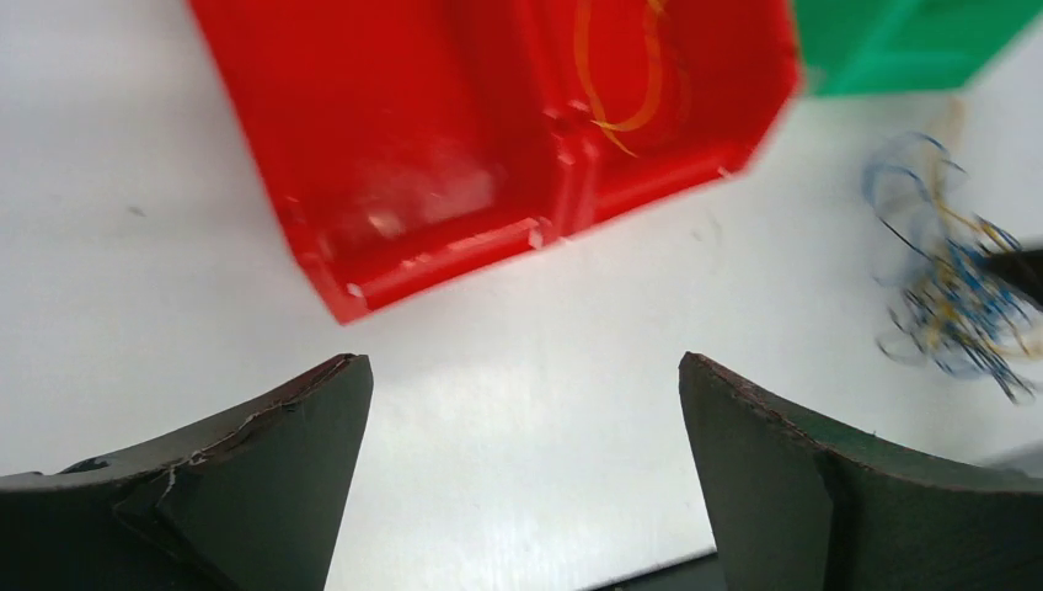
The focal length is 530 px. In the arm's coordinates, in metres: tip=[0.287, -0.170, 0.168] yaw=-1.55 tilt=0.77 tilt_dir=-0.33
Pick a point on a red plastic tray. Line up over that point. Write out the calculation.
Red plastic tray: at (436, 156)
Going straight down, the gripper lands at: (436, 294)
Gap right in the picture: about 0.002 m
Gap up in the picture: about 0.073 m
Picture right, in the arm's axes = (cos(yaw), sin(yaw)) = (cos(-1.55), sin(-1.55)) = (0.021, -1.000)
Picture up, in the arm's axes = (-sin(yaw), cos(yaw)) = (1.000, 0.021)
Move = gap right * picture right + gap up * picture up = 0.002 * (0.021, -1.000) + 0.073 * (1.000, 0.021) = (0.073, 0.000) m
Goal = tip + move = (0.287, -0.170) + (0.073, 0.000) = (0.360, -0.170) m
Length of the move = sqrt(0.073^2 + 0.000^2) = 0.073 m
Lined up already (within 0.02 m)? 0.073 >= 0.02, so no
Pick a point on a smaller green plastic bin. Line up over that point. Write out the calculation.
Smaller green plastic bin: at (884, 46)
Going straight down, the gripper lands at: (436, 294)
Gap right in the picture: about 0.235 m
Gap up in the picture: about 0.135 m
Picture right, in the arm's axes = (cos(yaw), sin(yaw)) = (cos(-1.55), sin(-1.55)) = (0.021, -1.000)
Picture up, in the arm's axes = (-sin(yaw), cos(yaw)) = (1.000, 0.021)
Move = gap right * picture right + gap up * picture up = 0.235 * (0.021, -1.000) + 0.135 * (1.000, 0.021) = (0.140, -0.232) m
Goal = tip + move = (0.287, -0.170) + (0.140, -0.232) = (0.427, -0.402) m
Length of the move = sqrt(0.140^2 + (-0.232)^2) = 0.271 m
Lined up already (within 0.02 m)? 0.271 >= 0.02, so no
